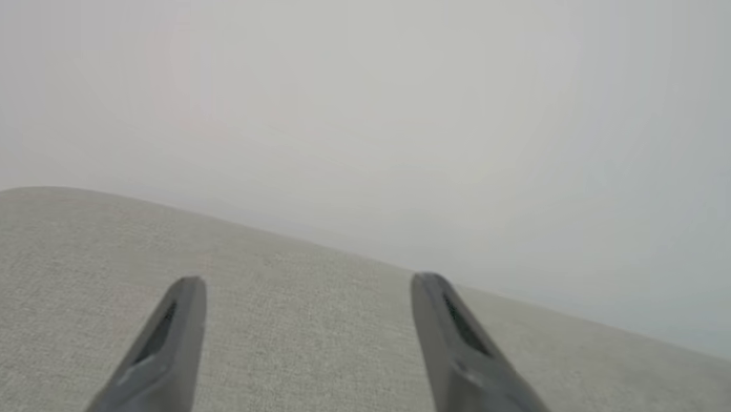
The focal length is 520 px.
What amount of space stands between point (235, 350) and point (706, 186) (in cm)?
58.3

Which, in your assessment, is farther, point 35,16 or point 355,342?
point 35,16

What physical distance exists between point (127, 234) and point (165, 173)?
0.20 metres

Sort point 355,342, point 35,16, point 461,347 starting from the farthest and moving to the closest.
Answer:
point 35,16 → point 355,342 → point 461,347

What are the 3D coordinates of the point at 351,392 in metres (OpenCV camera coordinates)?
(-0.009, 0.112, 0.310)

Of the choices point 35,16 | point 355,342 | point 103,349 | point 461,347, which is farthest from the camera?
point 35,16

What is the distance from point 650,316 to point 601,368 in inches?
13.54

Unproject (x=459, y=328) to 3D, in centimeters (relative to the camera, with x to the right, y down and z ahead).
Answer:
(1.6, 2.2, 9.3)

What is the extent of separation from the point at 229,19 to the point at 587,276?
53.1cm

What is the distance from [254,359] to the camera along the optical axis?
0.31 m

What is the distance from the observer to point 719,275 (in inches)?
26.89

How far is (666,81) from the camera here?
1.891 ft

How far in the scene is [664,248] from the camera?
0.66 meters

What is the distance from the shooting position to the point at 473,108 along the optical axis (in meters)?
0.58

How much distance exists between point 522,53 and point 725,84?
0.22 meters

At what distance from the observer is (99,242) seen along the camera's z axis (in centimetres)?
38.8

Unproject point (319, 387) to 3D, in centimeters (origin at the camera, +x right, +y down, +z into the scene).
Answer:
(-2.8, 10.8, 30.5)

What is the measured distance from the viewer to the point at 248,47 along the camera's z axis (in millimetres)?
548

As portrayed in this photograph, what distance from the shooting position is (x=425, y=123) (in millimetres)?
589

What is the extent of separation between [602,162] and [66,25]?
61.9 cm

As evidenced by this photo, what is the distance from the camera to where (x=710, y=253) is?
67.0 centimetres

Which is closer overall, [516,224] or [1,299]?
[1,299]

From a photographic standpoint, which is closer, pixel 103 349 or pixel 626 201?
pixel 103 349
